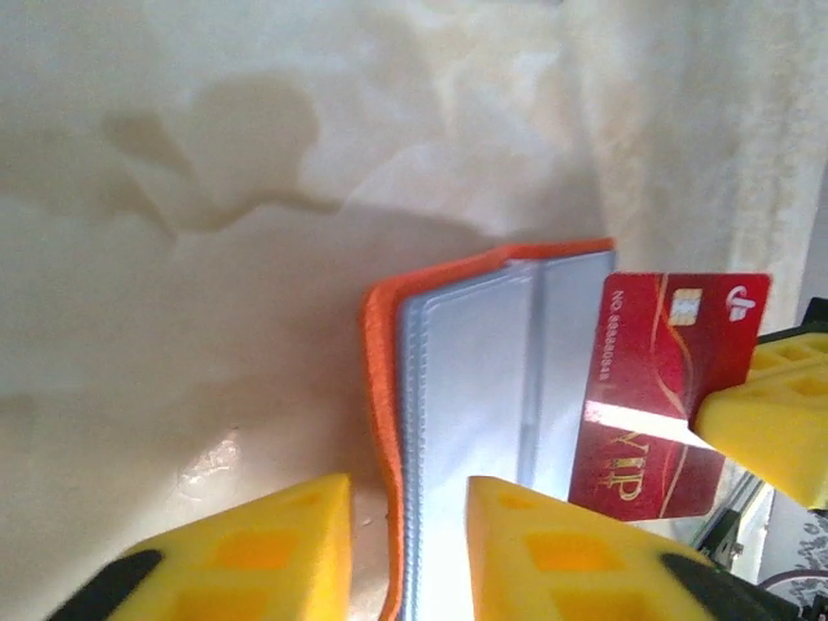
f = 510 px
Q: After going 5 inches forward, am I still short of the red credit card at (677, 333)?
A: no
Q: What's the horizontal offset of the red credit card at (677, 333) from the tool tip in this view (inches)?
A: right 3.1 inches
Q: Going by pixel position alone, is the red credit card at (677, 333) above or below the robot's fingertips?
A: above
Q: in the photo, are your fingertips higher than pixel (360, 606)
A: yes
